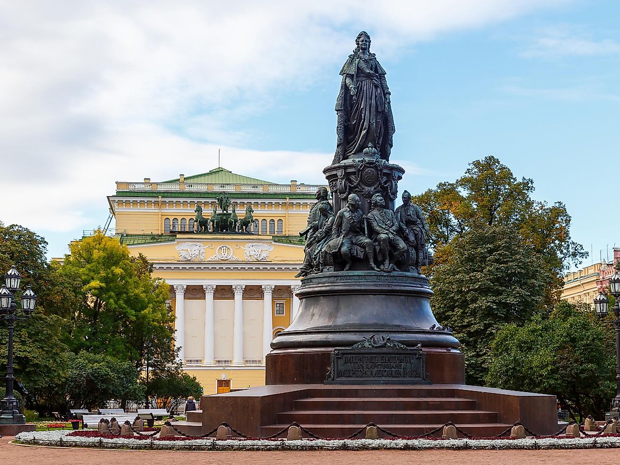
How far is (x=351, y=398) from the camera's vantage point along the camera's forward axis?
1785 centimetres

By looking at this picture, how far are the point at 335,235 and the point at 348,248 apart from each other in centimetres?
47

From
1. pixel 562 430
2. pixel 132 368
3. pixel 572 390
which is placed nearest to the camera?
pixel 562 430

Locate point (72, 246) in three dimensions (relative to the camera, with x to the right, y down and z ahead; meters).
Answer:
(-13.31, 0.78, 57.97)

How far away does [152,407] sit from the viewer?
64139 mm

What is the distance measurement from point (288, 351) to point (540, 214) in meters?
34.7

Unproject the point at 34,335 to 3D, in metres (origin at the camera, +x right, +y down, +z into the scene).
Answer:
(-9.62, 3.58, 36.13)

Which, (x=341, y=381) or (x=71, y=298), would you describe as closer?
(x=341, y=381)

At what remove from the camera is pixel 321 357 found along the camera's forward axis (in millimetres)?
19093

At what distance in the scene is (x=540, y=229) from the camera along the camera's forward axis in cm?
5157

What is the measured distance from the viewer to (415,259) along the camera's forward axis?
68.8 ft

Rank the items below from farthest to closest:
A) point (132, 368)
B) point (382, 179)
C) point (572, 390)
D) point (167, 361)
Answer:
1. point (167, 361)
2. point (132, 368)
3. point (572, 390)
4. point (382, 179)

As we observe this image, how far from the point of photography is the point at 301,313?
20.9 m

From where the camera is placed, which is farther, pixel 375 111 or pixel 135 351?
pixel 135 351

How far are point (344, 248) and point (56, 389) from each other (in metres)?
26.6

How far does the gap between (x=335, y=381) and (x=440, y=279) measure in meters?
26.8

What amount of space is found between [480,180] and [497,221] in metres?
2.47

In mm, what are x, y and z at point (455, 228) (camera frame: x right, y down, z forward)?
(7531, -233, 53403)

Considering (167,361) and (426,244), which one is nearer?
(426,244)

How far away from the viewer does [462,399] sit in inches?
702

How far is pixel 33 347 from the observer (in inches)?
1392

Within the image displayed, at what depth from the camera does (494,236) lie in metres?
43.9

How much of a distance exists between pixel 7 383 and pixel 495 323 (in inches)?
868
